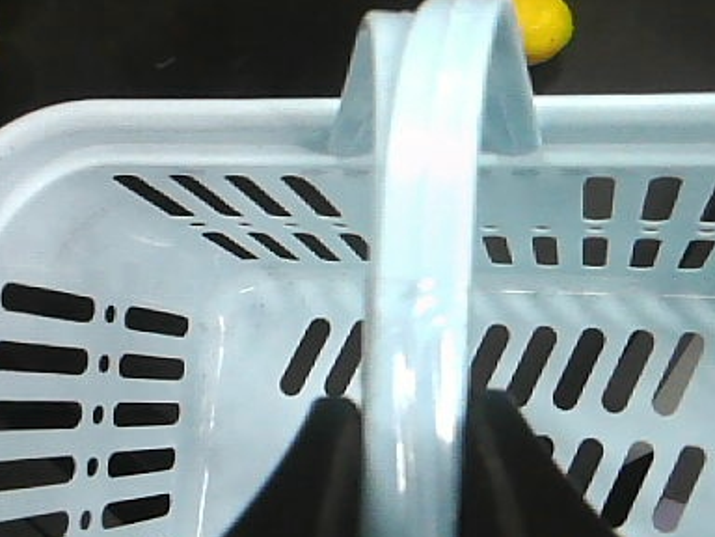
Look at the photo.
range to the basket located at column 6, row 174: 24.7 cm
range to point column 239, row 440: 35.9 cm
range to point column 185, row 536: 34.4 cm
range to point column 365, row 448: 11.5 cm
